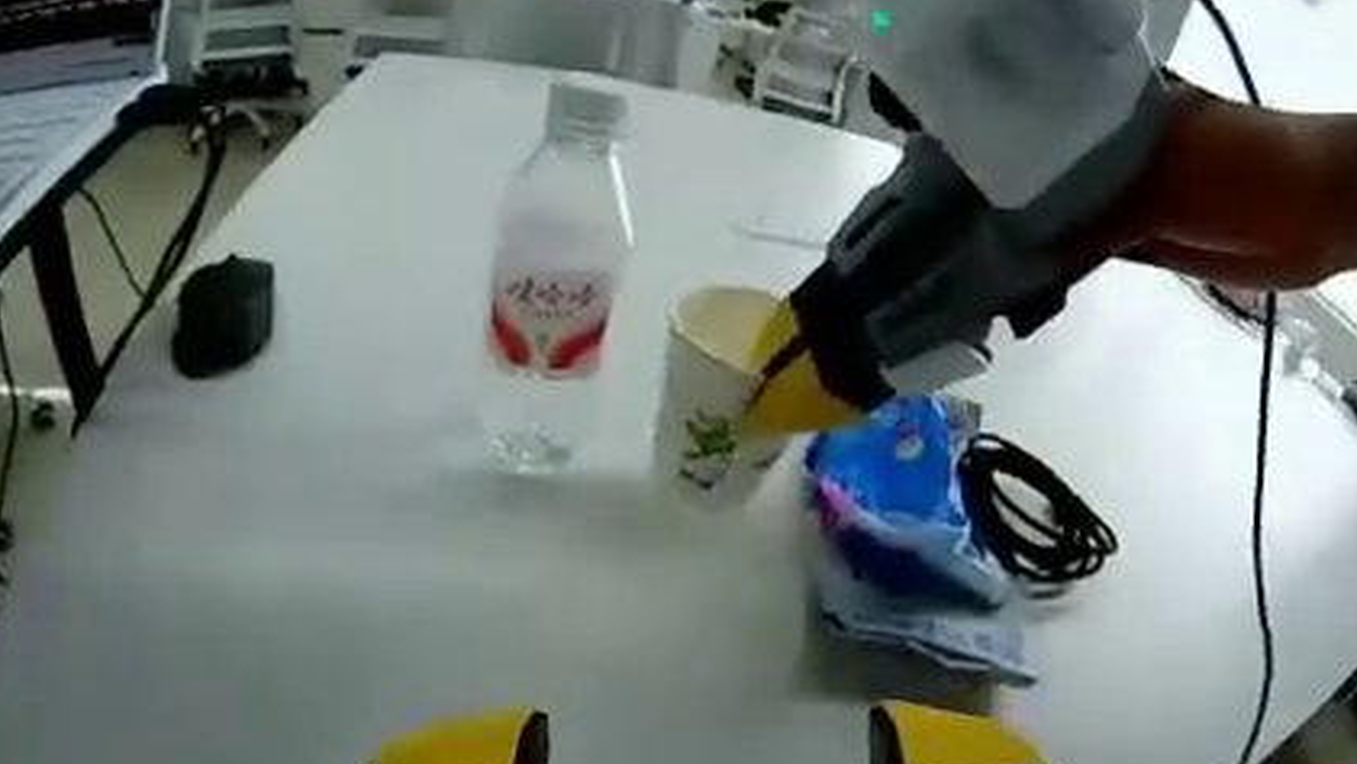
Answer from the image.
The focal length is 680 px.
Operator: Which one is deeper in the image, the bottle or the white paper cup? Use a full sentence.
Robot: Looking at the white paper cup and the bottle, the one further back is the white paper cup.
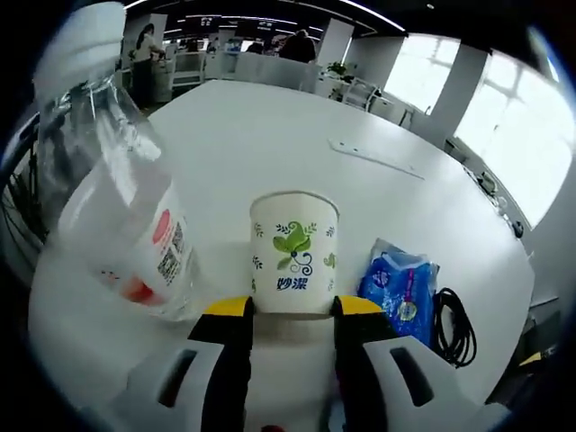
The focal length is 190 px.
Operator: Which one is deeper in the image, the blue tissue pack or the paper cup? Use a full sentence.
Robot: Looking at the paper cup and the blue tissue pack, the one further back is the blue tissue pack.
